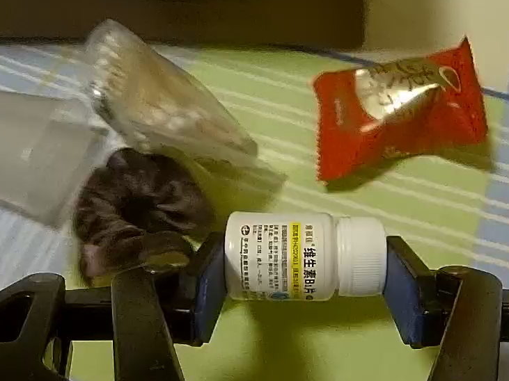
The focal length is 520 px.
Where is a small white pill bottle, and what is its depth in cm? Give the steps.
Pixel: (277, 254)
Edges: (304, 300), (305, 213)
Span in the image = sqrt((305 - 304)^2 + (300 - 213)^2) = 87 px
True span ≈ 2.2 cm
Depth = focal length * true span / span in the image = 520 * 2.2 / 87 = 13.1 cm
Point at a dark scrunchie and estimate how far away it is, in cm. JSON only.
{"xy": [138, 195], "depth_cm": 17.6}
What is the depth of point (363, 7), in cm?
21.9
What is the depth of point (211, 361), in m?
0.168
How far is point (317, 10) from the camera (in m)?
0.222
